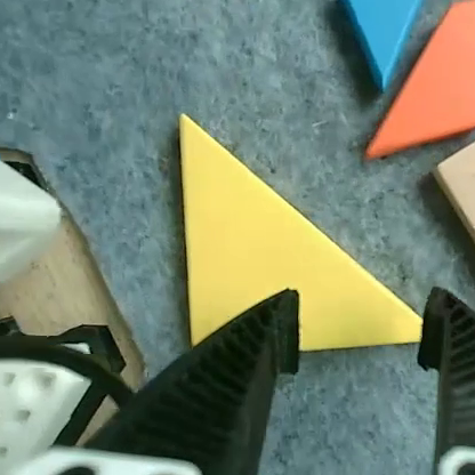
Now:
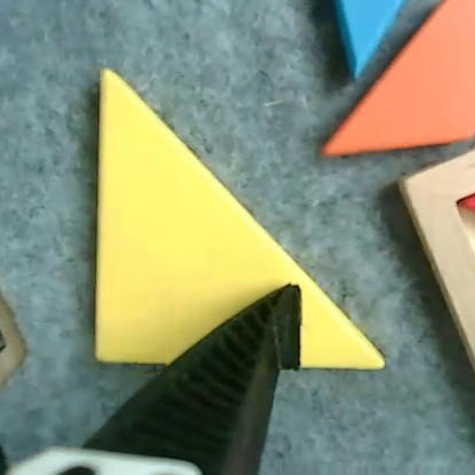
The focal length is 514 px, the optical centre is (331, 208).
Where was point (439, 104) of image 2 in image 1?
[454, 99]
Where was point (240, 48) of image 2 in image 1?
[287, 84]
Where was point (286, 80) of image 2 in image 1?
[326, 103]
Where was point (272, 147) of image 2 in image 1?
[323, 160]
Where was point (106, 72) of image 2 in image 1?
[187, 120]
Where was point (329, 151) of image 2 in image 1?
[370, 154]
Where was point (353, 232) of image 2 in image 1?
[402, 220]
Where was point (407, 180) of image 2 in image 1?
[439, 168]
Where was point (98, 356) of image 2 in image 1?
hidden
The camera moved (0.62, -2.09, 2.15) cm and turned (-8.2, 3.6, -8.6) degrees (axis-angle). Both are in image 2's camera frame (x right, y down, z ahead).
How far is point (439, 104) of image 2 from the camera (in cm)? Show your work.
Match in image 1: (454, 99)
Lens distortion: small
Without the rotation = (454, 99) rotated by (8.2, -3.6, 8.6) degrees = (445, 40)
Shift in y = 40 - 104 = -64 px
Pixels from centre = 40 - 208 = -168 px
Depth = (focal length * move down - pixels from centre * move ahead) / shift = (514 * (-2.09) - (-168) * 2.15) / (-64) = (-1074.26 - (-361.2)) / (-64) = -713.06 / (-64) = 11.1 cm
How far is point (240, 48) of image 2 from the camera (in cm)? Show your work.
Match in image 1: (287, 84)
Lens distortion: small
Without the rotation = (287, 84) rotated by (8.2, -3.6, 8.6) degrees = (277, -6)
Shift in y = -6 - 48 = -54 px
Pixels from centre = -6 - 208 = -214 px
Depth = (focal length * move down - pixels from centre * move ahead) / shift = (514 * (-2.09) - (-214) * 2.15) / (-54) = (-1074.26 - (-460.1)) / (-54) = -614.16 / (-54) = 11.4 cm
